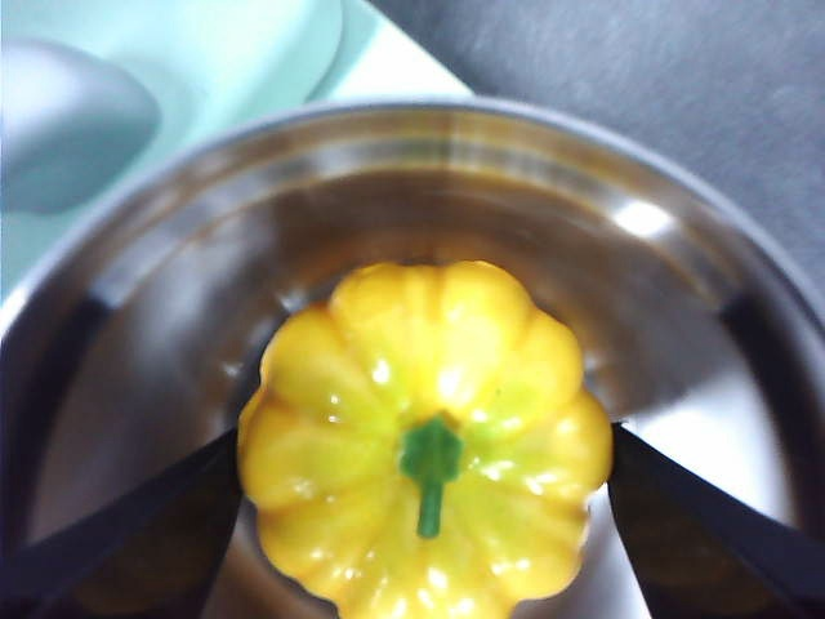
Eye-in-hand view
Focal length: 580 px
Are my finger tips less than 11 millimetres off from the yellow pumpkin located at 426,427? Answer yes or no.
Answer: no
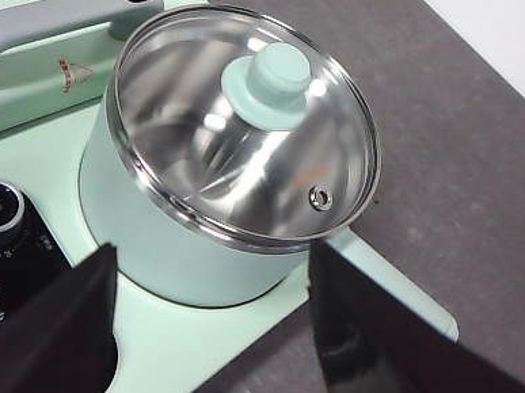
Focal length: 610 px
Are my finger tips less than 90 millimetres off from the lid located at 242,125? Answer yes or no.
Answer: no
